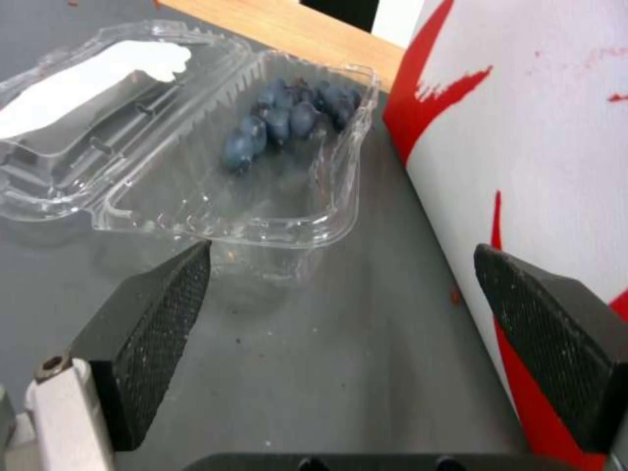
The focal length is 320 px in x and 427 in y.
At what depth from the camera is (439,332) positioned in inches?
6.56

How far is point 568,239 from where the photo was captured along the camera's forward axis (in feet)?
0.389

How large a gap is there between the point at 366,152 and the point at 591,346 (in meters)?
0.209

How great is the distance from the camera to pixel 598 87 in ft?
0.361

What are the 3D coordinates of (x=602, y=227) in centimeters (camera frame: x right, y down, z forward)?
(9.9, -0.2, 10.9)

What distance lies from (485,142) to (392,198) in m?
0.081

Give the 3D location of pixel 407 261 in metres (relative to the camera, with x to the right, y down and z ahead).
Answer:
(0.056, 0.012, 0.194)

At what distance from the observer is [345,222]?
0.200 metres

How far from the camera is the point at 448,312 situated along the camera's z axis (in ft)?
0.583

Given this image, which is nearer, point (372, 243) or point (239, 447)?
point (239, 447)

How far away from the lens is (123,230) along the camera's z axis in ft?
0.494

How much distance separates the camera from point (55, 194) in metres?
0.152

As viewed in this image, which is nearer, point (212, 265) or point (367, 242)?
point (212, 265)

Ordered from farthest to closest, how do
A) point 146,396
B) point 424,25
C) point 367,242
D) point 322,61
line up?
point 322,61 → point 424,25 → point 367,242 → point 146,396

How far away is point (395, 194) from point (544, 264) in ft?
0.392

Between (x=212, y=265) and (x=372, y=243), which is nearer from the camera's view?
(x=212, y=265)

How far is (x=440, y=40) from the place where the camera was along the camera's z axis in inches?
8.16

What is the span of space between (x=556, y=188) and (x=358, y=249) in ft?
0.320

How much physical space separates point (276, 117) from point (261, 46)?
186mm

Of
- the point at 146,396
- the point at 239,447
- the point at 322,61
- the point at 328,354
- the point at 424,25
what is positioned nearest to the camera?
the point at 146,396

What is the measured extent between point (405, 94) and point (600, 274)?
172 millimetres

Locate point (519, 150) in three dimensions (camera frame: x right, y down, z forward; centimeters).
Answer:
(9.0, -2.8, 13.9)

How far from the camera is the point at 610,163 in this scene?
107mm
